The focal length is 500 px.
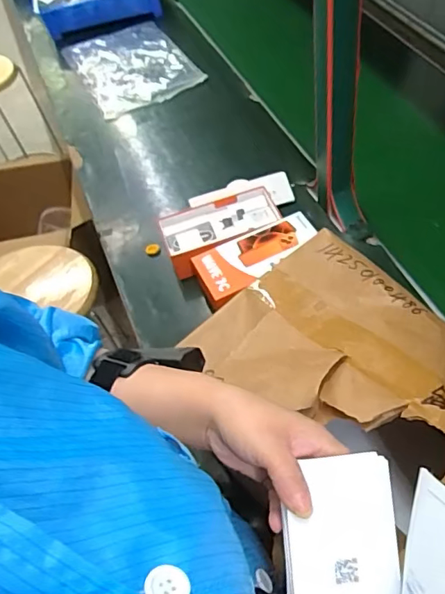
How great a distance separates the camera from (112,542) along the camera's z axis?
22.4cm

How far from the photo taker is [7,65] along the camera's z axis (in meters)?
1.893

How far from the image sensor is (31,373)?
26.4cm

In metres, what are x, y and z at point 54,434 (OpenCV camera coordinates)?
(-0.075, 0.067, 0.254)

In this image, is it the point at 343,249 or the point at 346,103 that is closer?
the point at 343,249

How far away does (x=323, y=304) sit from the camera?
1.681 feet

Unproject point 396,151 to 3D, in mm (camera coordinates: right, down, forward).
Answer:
(381, -308, 1035)

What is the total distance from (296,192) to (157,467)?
690 millimetres

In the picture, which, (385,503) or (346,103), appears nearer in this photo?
(385,503)

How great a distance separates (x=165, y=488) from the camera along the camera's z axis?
0.257m

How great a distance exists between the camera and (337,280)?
1.748ft

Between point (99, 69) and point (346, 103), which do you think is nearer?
point (346, 103)

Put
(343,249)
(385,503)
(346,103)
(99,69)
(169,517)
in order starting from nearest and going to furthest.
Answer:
(169,517) < (385,503) < (343,249) < (346,103) < (99,69)

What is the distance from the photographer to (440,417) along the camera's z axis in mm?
377

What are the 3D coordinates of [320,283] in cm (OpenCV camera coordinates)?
(11.3, -1.3, 53.6)

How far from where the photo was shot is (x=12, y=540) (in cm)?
19.3

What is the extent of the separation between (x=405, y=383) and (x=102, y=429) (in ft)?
0.856

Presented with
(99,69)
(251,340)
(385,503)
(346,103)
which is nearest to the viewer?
(385,503)

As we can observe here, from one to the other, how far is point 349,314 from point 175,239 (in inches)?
15.26

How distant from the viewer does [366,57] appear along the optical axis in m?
1.118

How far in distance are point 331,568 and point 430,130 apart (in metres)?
0.967

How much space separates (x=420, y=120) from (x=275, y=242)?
0.536 meters

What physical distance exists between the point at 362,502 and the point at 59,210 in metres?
1.500
